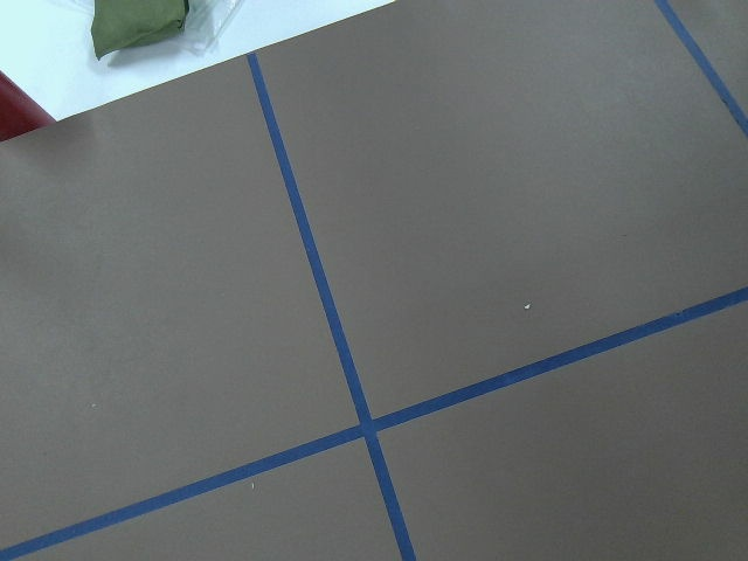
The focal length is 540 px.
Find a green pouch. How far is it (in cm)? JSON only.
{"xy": [140, 22], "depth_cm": 68.7}
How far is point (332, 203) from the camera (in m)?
0.50
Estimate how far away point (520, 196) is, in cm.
48.1
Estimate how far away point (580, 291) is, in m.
0.45
